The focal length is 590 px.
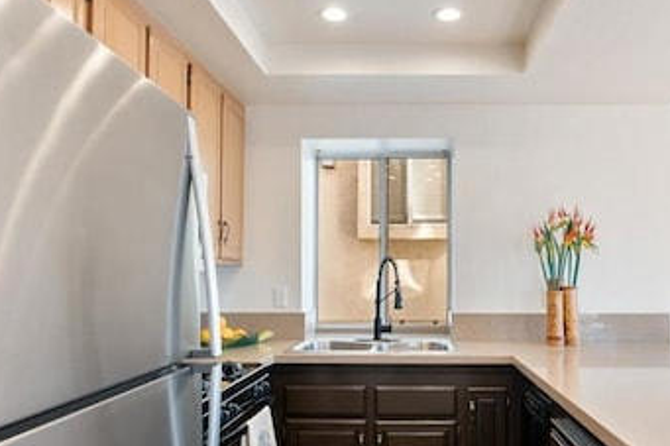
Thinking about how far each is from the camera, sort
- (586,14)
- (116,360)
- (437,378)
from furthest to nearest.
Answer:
(437,378) > (586,14) > (116,360)

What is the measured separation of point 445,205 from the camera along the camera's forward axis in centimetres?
365

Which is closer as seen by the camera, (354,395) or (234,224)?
(354,395)

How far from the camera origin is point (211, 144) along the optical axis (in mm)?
2916

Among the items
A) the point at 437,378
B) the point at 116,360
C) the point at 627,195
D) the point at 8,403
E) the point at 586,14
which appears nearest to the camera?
the point at 8,403

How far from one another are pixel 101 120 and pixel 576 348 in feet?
7.80

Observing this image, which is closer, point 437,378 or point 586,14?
point 586,14

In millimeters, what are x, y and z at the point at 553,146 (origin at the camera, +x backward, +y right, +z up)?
(-3241, 1207, 414)

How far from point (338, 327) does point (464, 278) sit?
89cm

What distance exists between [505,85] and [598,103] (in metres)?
0.62

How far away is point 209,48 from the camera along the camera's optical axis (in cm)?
267

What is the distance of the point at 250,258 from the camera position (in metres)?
3.40

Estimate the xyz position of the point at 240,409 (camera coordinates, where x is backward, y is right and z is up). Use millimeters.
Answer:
(-2036, -323, -651)

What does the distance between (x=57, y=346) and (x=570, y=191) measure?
2.88m

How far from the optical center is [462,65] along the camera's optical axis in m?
2.90

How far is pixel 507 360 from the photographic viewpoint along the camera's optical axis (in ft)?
8.26

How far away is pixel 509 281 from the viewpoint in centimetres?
317

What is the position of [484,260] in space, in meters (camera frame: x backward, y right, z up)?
(-3.21, 0.83, -0.21)

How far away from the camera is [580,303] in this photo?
3.10 metres

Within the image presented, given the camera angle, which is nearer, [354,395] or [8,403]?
[8,403]

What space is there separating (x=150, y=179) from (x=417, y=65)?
1981mm

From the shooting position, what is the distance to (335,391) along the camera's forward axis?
2.63m

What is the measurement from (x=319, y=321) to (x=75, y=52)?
2869 millimetres
